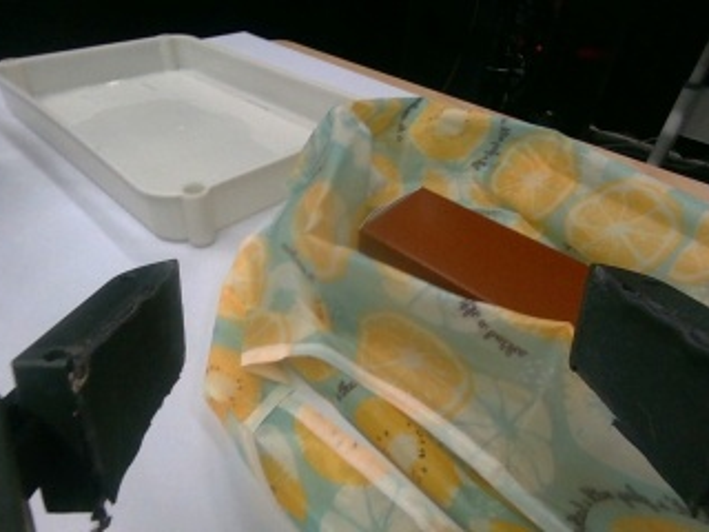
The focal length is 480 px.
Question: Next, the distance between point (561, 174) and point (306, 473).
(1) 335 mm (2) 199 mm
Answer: (2) 199 mm

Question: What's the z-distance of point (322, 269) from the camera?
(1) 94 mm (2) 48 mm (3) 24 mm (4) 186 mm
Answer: (4) 186 mm

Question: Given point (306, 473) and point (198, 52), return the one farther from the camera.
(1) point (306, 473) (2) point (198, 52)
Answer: (2) point (198, 52)

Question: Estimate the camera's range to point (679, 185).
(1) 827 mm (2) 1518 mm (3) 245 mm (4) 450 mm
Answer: (4) 450 mm

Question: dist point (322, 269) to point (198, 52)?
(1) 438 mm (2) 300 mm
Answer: (1) 438 mm

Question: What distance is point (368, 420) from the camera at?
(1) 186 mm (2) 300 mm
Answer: (1) 186 mm

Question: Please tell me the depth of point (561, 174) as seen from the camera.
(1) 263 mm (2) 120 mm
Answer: (1) 263 mm

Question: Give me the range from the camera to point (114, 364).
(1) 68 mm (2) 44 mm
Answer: (1) 68 mm

